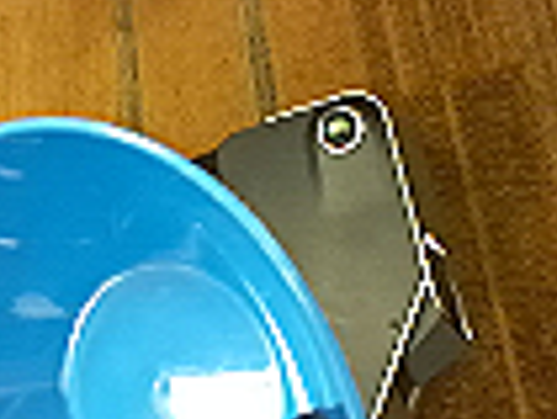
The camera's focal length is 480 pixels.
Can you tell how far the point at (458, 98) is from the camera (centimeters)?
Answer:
Somewhere near 79.7 centimeters.
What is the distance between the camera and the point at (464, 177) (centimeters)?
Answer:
About 77.4 centimeters from the camera.
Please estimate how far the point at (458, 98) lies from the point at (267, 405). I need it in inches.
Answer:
Best guess: 29.1 inches.
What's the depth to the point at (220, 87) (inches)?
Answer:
The point at (220, 87) sits about 39.1 inches away.
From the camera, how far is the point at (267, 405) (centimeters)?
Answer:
Depth: 16.6 centimeters.
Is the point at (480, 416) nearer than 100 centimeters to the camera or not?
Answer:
Yes.
